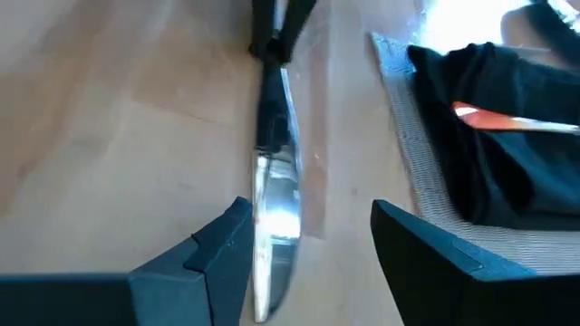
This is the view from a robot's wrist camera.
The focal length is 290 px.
Reaching the blade @ (276, 163) means the fingers travel 1.6 cm left, 1.3 cm up and 1.8 cm forward.
From the hand camera's perspective, the orange-handled utensil is offset from the gripper centerline by 1.9 cm up.
To be level with the orange-handled utensil, the gripper must still advance 7.3 cm.
Measured against the claw, the orange-handled utensil lies right.
